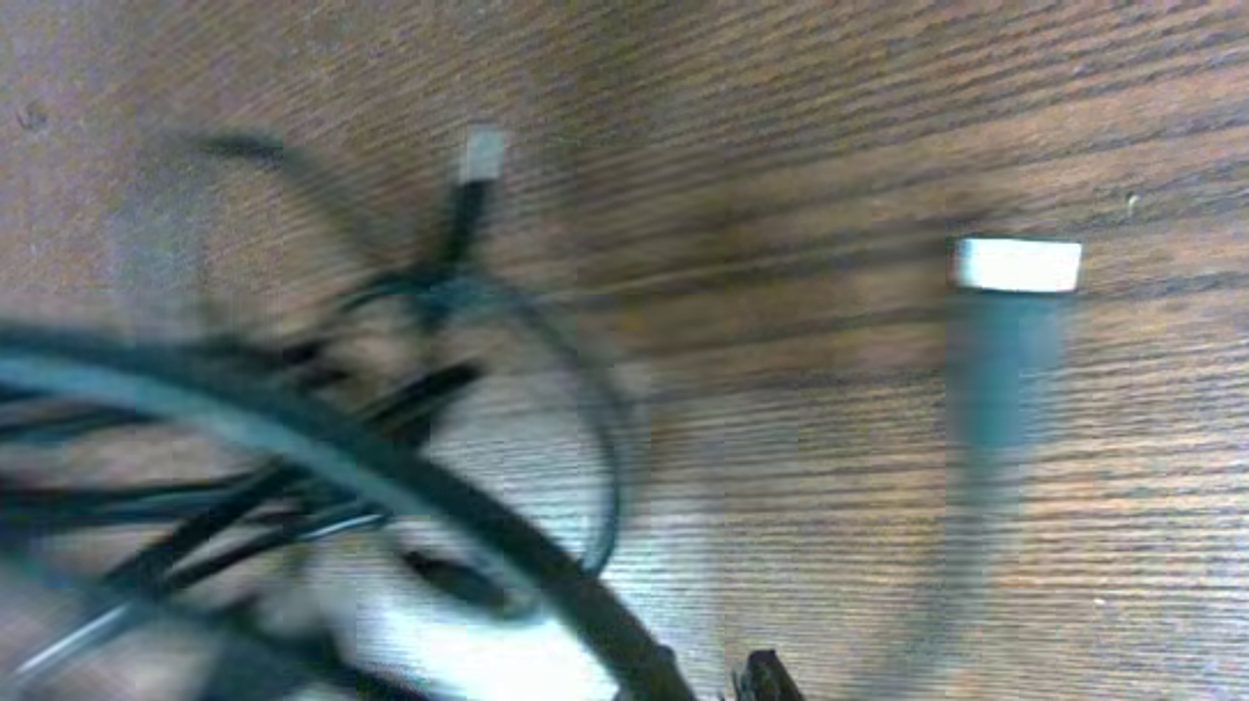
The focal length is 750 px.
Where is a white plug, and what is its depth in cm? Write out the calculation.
Position in the image: (1015, 263)
Endpoints: (955, 265), (1079, 265)
Size in the image = 1079 - 955 = 124 px
Actual size ≈ 1.7 cm
Distance from the camera = focal length · actual size / size in the image = 750 · 1.7 / 124 = 10.3 cm
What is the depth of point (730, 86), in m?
0.122
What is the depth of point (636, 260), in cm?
13.8
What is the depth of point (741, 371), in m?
0.134
